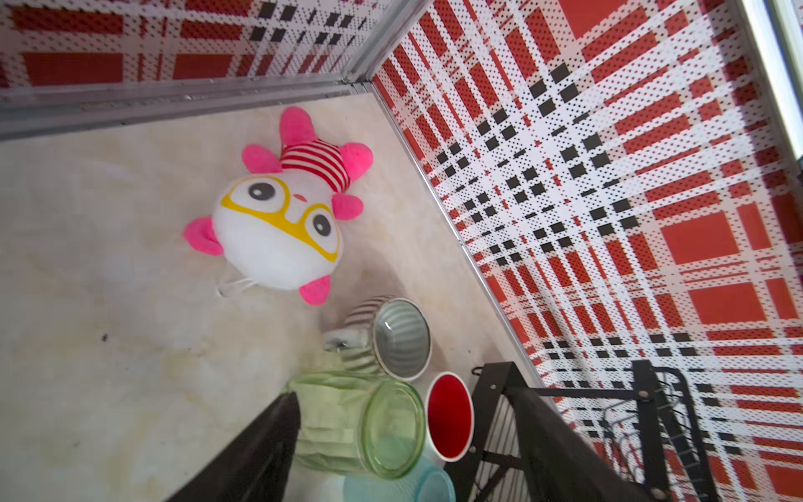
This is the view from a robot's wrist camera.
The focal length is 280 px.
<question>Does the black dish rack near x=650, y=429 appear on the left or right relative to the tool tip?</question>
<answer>Right.</answer>
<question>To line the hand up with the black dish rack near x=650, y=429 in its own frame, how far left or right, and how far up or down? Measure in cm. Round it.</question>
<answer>Right: 24 centimeters; down: 19 centimeters.</answer>
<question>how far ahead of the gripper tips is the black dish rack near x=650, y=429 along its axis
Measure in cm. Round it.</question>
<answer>Approximately 11 centimeters.</answer>
